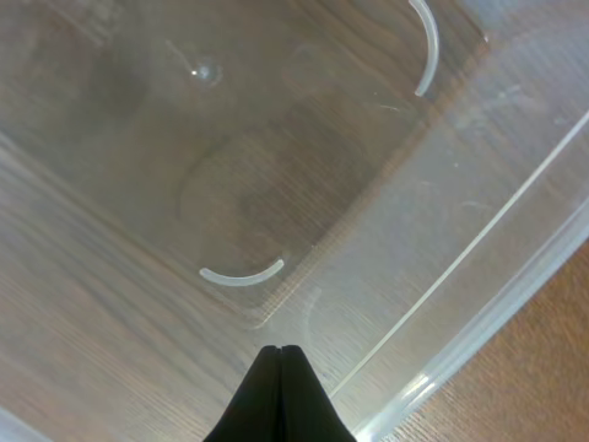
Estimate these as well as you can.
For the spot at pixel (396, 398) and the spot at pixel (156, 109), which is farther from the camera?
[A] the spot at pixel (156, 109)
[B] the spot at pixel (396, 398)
[B]
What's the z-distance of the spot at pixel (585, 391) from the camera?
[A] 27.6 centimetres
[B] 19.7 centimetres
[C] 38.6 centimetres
[B]
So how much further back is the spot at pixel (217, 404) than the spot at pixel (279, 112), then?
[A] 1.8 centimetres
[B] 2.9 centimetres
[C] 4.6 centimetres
[B]
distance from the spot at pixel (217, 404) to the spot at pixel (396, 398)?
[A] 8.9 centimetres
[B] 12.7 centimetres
[A]
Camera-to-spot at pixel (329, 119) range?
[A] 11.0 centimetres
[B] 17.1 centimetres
[B]
